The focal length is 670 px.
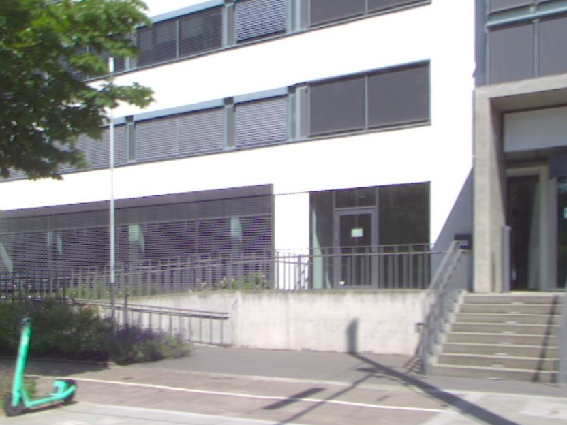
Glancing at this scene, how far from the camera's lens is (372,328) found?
1402cm

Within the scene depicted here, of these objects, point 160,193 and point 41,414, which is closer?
point 41,414

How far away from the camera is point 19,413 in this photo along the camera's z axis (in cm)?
777

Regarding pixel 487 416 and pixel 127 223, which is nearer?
pixel 487 416

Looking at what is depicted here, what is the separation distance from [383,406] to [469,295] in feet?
17.3

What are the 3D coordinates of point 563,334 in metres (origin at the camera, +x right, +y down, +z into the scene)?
(2.22, 0.94, 5.45)

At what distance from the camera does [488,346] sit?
1116cm

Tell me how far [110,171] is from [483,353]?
52.3 feet

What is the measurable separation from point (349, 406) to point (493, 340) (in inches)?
164

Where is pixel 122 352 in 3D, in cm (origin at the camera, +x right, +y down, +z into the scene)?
(-323, 267, 1295)

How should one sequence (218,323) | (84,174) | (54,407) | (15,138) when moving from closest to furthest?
1. (54,407)
2. (15,138)
3. (218,323)
4. (84,174)

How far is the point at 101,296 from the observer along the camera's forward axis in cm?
1767

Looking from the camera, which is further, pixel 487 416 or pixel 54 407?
pixel 54 407

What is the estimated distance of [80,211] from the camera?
78.5ft

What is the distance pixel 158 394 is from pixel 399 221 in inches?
633

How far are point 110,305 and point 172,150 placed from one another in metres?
6.61

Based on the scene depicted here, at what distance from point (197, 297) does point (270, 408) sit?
325 inches

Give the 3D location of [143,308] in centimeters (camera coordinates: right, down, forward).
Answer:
(-364, 239, 1696)

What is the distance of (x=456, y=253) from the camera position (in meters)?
14.9

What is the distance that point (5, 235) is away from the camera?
27.4 meters

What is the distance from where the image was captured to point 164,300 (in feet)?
54.7

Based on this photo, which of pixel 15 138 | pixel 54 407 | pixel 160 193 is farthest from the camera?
pixel 160 193

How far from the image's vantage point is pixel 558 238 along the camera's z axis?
18.2 ft
